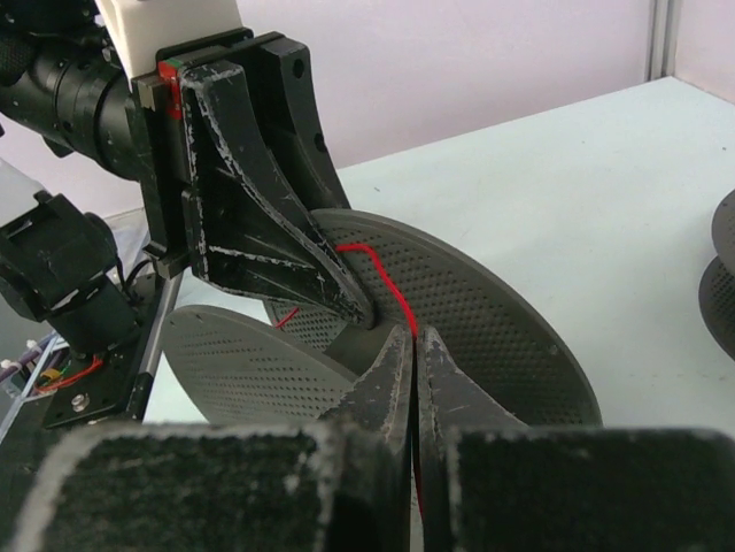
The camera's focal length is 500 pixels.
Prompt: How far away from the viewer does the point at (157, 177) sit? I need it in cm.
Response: About 20.5 centimetres

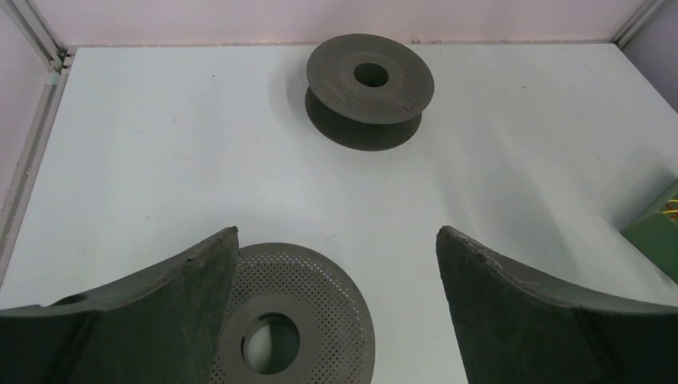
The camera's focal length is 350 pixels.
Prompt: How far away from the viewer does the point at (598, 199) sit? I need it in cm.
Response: About 54.1 centimetres

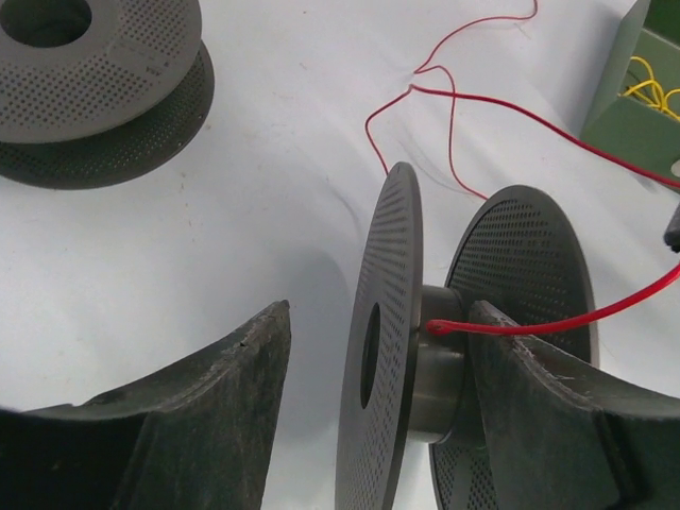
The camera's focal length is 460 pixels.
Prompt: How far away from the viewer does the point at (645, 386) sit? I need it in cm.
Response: About 34.8 centimetres

